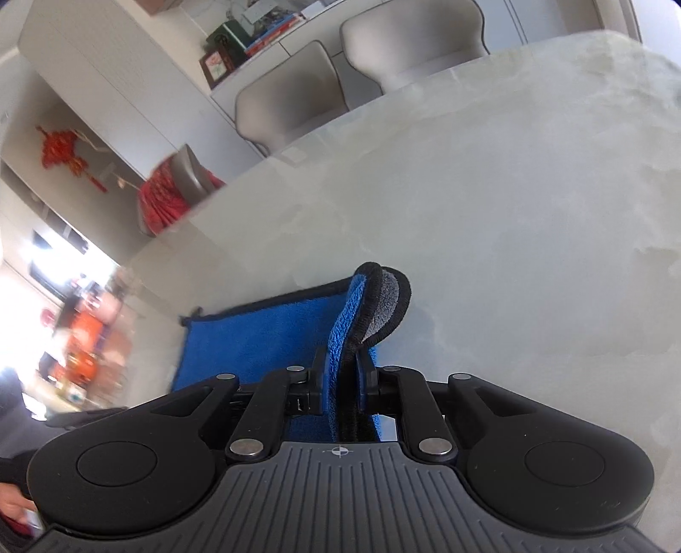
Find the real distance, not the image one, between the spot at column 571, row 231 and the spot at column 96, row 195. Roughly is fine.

3295 mm.

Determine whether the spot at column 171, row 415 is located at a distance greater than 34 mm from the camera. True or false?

True.

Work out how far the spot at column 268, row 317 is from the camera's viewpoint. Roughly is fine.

264 mm.

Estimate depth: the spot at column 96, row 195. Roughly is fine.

2223 mm.

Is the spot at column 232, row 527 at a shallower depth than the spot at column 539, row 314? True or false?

True.

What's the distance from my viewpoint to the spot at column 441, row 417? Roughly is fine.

68 mm.

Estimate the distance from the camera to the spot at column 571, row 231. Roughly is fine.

161 mm.

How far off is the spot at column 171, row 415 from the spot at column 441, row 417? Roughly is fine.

68 mm.

